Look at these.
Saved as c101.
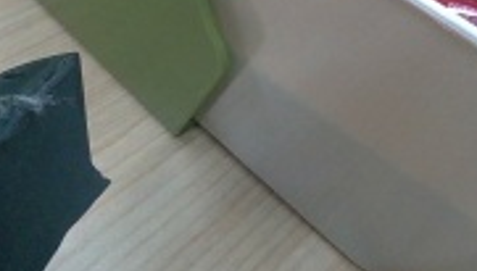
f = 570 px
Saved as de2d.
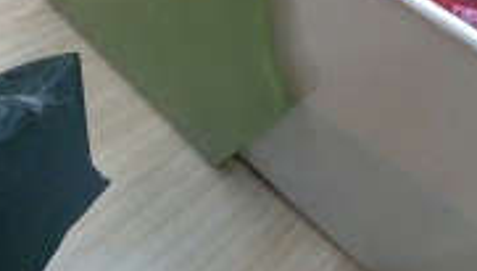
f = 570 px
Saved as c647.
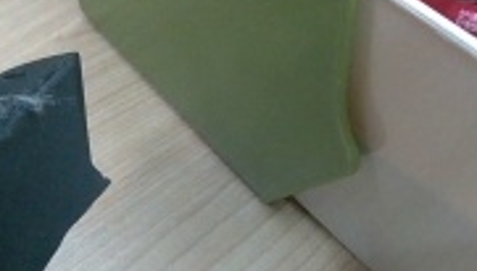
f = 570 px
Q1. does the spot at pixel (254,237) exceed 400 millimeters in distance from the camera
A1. Nope

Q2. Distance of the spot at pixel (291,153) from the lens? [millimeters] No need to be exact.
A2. 160 millimeters

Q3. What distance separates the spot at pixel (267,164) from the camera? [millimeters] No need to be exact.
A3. 178 millimeters

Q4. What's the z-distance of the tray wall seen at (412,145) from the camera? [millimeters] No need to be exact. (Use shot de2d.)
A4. 110 millimeters

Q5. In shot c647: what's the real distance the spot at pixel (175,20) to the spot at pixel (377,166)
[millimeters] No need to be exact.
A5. 76 millimeters

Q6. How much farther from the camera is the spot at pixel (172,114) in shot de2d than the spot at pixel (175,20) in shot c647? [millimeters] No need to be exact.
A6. 35 millimeters

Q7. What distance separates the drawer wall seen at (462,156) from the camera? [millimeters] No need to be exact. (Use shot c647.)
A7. 101 millimeters

